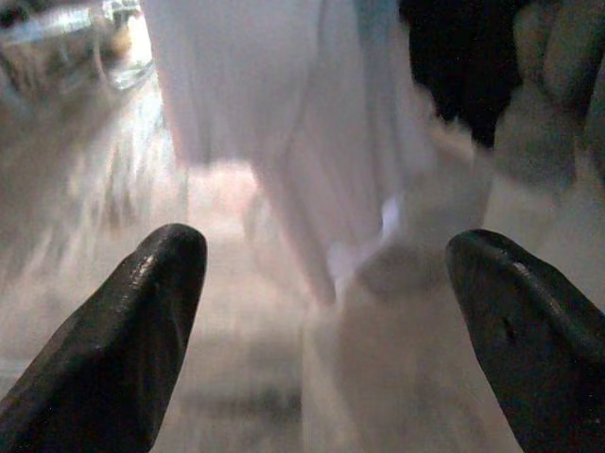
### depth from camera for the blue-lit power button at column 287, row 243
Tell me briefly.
I can't spot any blue-lit power button.

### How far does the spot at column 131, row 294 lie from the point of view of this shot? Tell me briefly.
Looks like 65 millimetres.

